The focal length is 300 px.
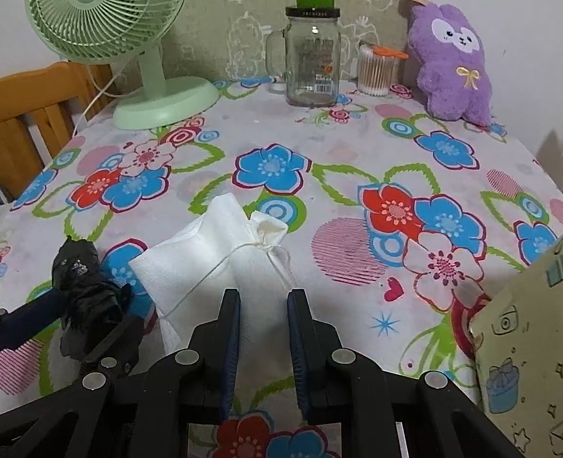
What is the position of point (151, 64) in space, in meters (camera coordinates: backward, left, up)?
(-0.363, 0.186, 0.239)

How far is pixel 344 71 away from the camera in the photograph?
479 mm

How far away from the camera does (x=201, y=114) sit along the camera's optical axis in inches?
15.44

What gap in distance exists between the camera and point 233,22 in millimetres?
424

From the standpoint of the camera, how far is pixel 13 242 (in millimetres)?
222

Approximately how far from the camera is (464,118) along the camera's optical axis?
1.262ft

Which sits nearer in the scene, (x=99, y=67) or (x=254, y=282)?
(x=254, y=282)

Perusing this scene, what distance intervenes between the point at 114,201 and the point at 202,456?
0.239 m

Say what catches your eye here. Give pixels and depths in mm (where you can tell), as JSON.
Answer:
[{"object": "cotton-swab box", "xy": [376, 76], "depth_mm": 416}, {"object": "green desk fan", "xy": [109, 4], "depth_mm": 215}, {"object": "patterned fabric bin", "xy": [559, 357]}, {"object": "white pouch", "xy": [226, 259], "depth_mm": 129}, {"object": "glass mug jar", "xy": [310, 58]}, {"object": "purple plush toy", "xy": [452, 68], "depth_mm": 344}]

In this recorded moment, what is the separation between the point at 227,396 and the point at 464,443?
0.064 metres

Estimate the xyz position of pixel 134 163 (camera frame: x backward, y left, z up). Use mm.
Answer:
(-309, 167, 74)

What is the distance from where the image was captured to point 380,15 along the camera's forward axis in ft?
1.327

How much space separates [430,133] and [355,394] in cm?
37.4

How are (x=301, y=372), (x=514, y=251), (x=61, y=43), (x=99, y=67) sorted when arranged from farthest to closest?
1. (x=99, y=67)
2. (x=61, y=43)
3. (x=514, y=251)
4. (x=301, y=372)

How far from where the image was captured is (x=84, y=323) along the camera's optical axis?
129 millimetres

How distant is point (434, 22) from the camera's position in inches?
13.54

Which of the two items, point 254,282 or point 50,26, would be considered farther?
point 50,26

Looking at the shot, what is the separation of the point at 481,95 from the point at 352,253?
0.360 meters
